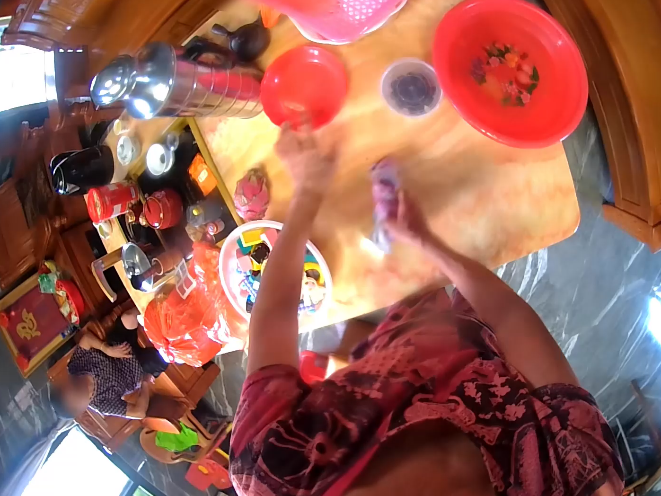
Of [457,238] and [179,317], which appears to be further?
[179,317]

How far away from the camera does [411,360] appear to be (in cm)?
33.1

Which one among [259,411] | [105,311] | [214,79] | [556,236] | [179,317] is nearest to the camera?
[259,411]

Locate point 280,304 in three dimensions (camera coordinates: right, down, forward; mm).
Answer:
(-71, 79, 400)

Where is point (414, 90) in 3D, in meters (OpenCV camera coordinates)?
(0.145, -0.285, 0.453)

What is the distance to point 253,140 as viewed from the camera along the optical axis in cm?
63.7

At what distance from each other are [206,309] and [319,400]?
0.632 metres

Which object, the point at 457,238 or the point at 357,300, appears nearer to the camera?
the point at 457,238

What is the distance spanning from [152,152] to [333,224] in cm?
56.0

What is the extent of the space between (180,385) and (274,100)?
1.827 meters

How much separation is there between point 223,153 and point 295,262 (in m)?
0.415

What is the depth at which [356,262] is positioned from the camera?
693mm

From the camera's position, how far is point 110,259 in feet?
2.570

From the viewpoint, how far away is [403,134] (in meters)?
0.549

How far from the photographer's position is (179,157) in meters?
0.719

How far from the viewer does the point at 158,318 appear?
0.832m

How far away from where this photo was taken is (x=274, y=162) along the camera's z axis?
66.1 centimetres

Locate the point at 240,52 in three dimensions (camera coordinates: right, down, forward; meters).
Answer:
(-0.213, -0.441, 0.530)

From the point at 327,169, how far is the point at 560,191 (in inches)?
20.29

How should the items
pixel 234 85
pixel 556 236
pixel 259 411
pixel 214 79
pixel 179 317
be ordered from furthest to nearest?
pixel 179 317 > pixel 556 236 > pixel 234 85 > pixel 214 79 > pixel 259 411

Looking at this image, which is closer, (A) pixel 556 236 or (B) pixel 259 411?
(B) pixel 259 411

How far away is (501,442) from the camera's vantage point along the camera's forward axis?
6.63 inches

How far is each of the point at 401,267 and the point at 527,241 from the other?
12.13 inches
